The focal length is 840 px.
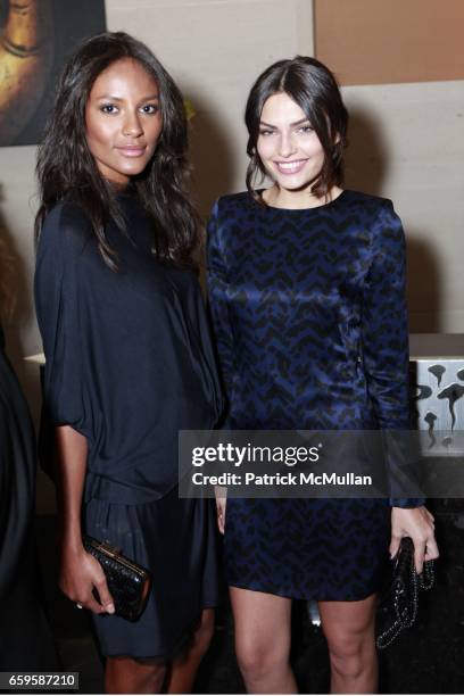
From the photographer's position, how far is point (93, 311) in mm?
1617

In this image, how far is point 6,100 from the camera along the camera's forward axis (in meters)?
3.49

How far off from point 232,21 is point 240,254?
6.61 ft

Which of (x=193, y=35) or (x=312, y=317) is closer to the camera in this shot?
(x=312, y=317)

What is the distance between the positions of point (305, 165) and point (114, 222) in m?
0.41

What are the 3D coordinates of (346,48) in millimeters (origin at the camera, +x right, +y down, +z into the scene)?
(475, -1245, 3484)

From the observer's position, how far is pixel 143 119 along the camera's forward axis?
171 centimetres

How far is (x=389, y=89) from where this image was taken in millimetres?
3510

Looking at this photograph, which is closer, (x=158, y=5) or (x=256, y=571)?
(x=256, y=571)

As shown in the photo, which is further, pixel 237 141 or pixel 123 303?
pixel 237 141

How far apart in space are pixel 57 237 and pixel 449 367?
1329mm

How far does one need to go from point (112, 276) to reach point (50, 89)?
214 cm

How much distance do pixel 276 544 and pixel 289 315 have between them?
19.8 inches

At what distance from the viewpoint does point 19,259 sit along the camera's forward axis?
375 centimetres

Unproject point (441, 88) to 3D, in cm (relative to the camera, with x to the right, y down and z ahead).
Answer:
(87, -108, 349)

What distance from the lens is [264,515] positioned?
183 cm

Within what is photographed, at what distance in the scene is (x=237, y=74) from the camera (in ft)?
11.5

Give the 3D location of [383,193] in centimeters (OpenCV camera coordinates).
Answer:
(66, -67, 364)

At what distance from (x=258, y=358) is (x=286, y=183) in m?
0.37

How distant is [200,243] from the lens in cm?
194

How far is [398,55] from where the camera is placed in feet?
11.5
